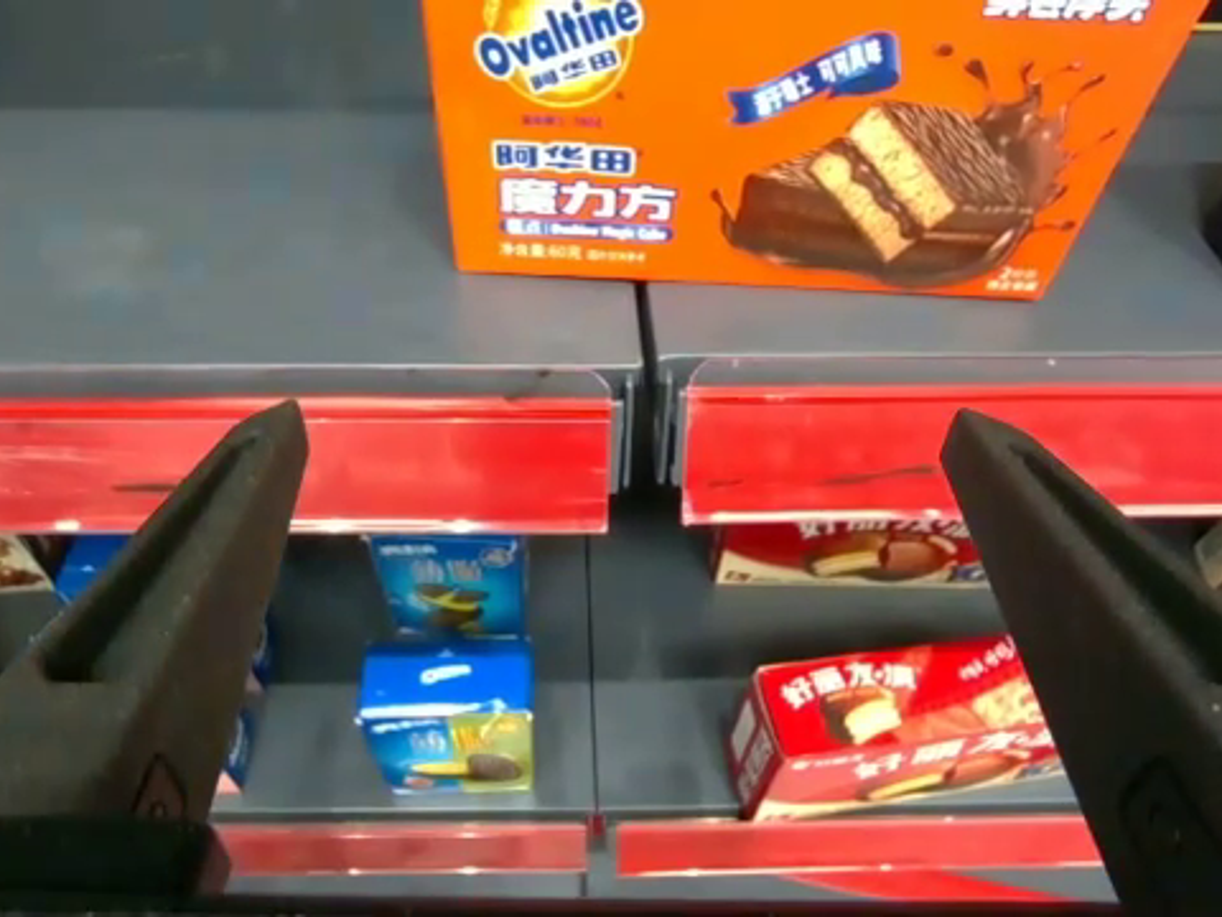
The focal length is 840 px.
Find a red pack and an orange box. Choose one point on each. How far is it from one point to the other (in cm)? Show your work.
Red pack: pixel (866, 727), depth ≈ 46.3 cm
Orange box: pixel (833, 143), depth ≈ 20.9 cm
Gap in the image plane ≈ 25.0 cm
Depth gap = 46.3 - 20.9 = 25.4 cm
Distance = √(gap in the image plane² + depth gap²) = √(25.0² + 25.4²) = 35.6 cm
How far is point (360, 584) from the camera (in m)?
0.63
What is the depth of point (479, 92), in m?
0.21
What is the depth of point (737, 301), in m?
0.24
